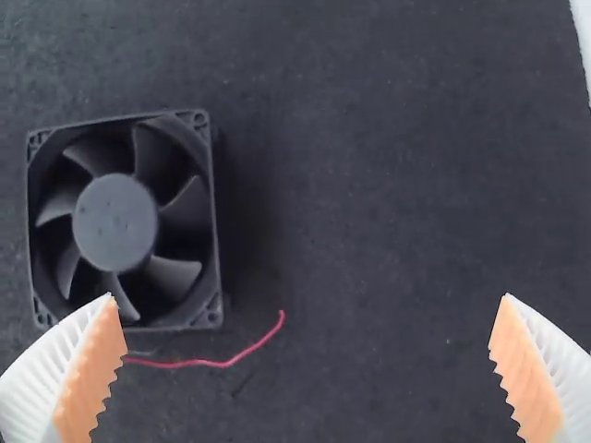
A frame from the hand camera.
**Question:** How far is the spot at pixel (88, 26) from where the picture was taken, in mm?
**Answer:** 237

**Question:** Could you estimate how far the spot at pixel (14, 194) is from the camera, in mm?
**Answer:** 232

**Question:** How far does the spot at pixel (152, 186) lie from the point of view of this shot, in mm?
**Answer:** 209

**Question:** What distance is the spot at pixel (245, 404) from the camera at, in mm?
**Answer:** 235

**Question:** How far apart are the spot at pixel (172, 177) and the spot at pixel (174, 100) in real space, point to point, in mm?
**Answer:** 50

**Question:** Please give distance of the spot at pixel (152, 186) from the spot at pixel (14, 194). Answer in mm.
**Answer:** 95

